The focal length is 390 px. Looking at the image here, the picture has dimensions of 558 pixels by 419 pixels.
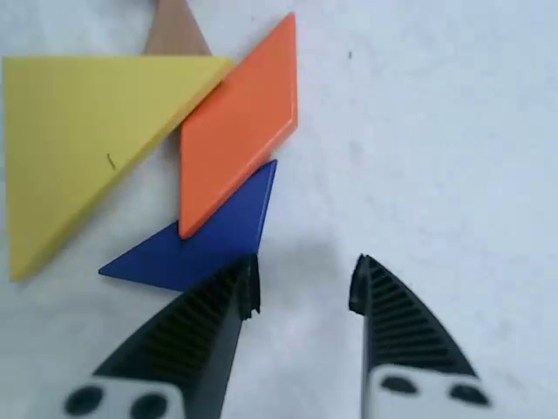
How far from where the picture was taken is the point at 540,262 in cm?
14.6

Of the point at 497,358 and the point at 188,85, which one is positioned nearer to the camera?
the point at 188,85

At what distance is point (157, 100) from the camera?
0.372 ft

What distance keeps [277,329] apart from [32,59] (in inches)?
4.58

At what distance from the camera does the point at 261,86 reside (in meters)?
0.12

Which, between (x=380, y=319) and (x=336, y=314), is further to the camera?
(x=336, y=314)

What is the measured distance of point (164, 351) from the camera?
0.09 m

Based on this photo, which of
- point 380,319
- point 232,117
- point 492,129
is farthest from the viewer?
point 492,129

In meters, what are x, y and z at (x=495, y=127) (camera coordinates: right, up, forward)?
(0.077, 0.026, 0.139)

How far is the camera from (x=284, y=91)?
0.12m

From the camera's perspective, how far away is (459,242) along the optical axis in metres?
0.14

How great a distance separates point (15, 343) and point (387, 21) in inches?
6.59

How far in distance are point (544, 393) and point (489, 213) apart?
77 mm

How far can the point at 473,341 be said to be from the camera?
0.15 meters

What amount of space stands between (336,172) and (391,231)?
0.03 metres

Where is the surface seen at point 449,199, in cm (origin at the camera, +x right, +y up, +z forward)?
(6.2, 0.1, 14.1)

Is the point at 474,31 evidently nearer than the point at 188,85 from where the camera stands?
No

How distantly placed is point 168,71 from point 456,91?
0.10 m

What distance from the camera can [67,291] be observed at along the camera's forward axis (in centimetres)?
13.6

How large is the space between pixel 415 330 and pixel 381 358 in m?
0.01

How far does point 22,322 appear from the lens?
0.449ft

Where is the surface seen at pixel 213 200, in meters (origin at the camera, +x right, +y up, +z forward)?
(-0.019, 0.001, 0.120)

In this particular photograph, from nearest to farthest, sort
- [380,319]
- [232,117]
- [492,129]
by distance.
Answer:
1. [380,319]
2. [232,117]
3. [492,129]
